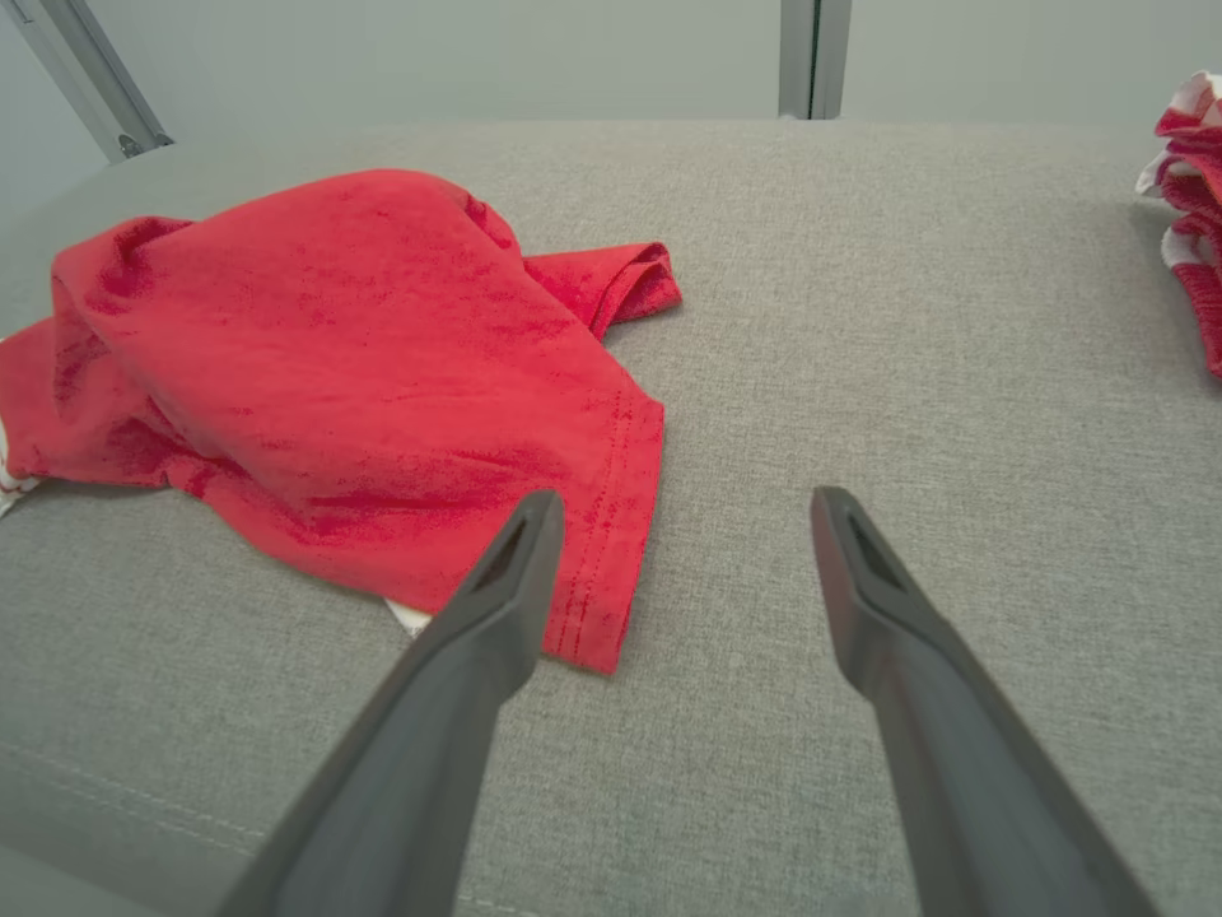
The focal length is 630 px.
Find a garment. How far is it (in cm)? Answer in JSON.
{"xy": [308, 358], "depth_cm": 22.4}
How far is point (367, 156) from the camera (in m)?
0.443
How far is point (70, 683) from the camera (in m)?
0.219
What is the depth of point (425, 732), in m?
0.067
